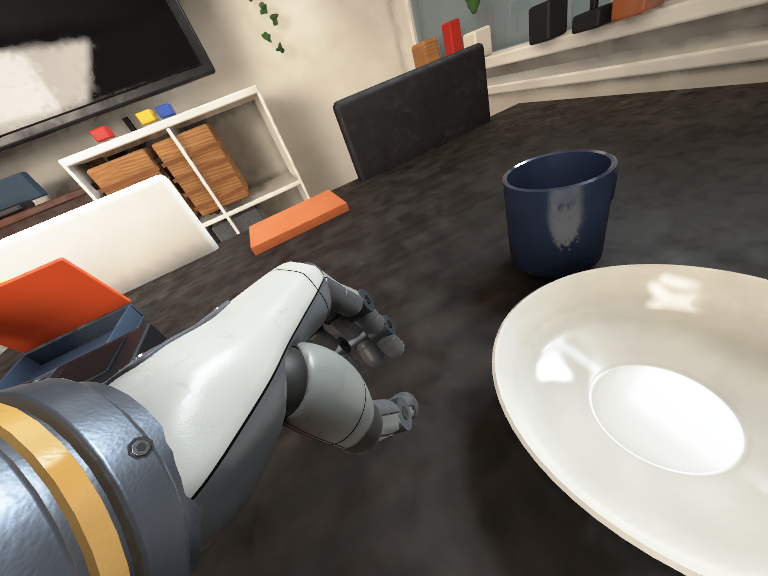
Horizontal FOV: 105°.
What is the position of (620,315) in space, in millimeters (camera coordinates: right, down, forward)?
(176, 21, 219)

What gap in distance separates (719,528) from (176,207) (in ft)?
2.799

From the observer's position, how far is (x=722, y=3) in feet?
2.498

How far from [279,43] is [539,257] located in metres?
2.505

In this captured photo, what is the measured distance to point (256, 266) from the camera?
56.4 cm

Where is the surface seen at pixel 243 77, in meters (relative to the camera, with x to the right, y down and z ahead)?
(-0.985, -1.476, 2.063)

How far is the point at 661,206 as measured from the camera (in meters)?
0.330

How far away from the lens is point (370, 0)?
7.060ft

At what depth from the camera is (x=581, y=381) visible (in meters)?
0.201

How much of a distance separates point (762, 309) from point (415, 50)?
7.537 ft

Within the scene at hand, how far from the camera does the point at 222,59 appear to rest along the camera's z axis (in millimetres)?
1980

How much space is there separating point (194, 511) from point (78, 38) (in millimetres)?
2405

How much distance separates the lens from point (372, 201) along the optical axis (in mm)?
644

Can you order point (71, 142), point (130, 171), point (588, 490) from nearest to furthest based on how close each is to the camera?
point (588, 490) → point (130, 171) → point (71, 142)

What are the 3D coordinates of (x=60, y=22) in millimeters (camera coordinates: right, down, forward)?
(-1557, -1278, 1416)

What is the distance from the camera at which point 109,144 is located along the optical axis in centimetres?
153.6

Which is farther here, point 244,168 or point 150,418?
point 244,168

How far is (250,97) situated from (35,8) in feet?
3.035

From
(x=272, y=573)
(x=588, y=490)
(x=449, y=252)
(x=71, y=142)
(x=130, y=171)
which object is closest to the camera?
(x=588, y=490)

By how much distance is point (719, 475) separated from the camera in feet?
0.481

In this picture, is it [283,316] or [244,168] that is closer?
[283,316]

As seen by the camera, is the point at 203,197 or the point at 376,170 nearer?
the point at 376,170

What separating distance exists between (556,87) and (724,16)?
1.459 feet
